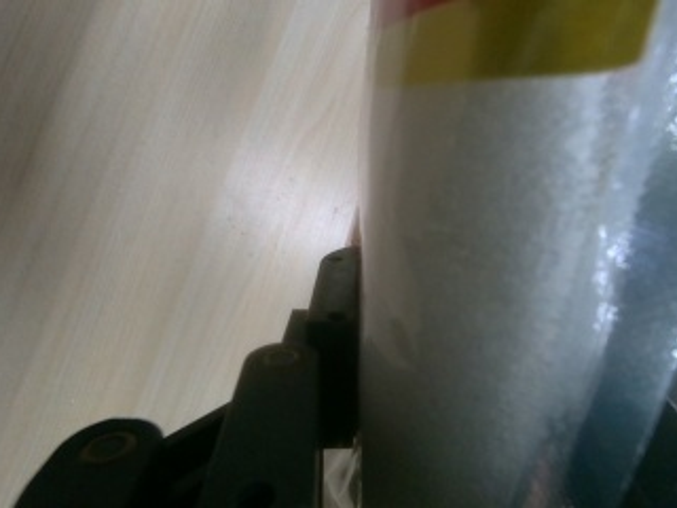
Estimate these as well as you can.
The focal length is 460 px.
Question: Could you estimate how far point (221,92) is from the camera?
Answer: It's about 217 mm away.

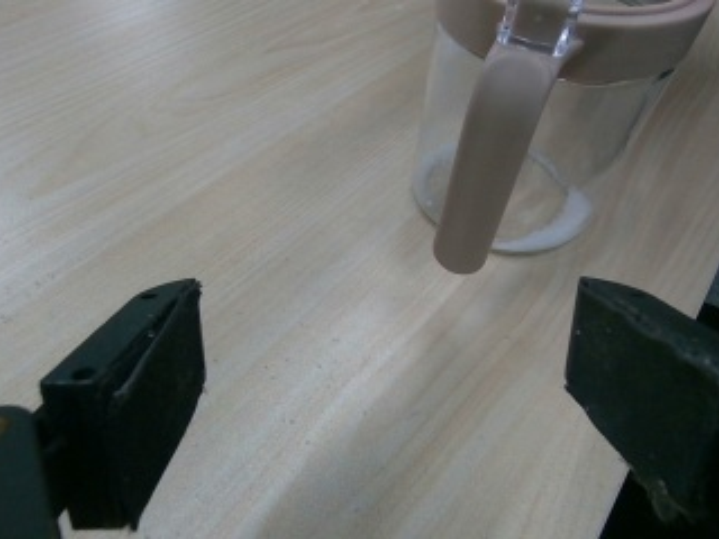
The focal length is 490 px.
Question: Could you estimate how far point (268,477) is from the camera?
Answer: It's about 140 mm away.

